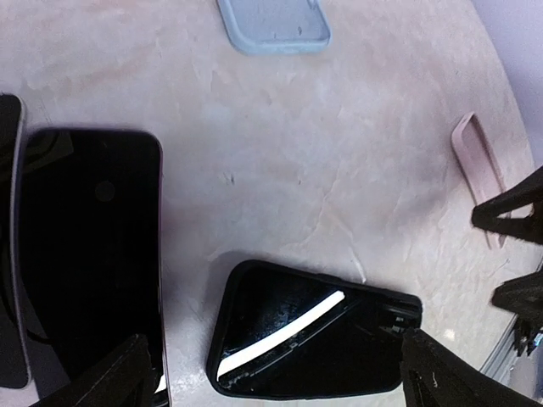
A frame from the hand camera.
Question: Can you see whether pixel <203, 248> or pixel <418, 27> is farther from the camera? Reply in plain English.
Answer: I think pixel <418, 27>.

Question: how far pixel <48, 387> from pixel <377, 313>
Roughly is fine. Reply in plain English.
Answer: The distance is about 198 mm.

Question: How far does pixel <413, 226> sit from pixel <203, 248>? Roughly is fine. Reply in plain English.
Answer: Roughly 160 mm in a straight line.

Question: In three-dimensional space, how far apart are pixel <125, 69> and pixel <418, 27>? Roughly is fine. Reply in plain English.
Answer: Estimated: 298 mm.

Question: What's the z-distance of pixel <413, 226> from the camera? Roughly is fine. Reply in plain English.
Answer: About 216 mm from the camera.

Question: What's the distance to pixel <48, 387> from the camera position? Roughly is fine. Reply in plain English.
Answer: It's roughly 98 mm from the lens.

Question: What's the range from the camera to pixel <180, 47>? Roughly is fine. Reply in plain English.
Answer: I'd say 151 mm.

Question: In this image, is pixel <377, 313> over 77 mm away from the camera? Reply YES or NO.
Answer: YES

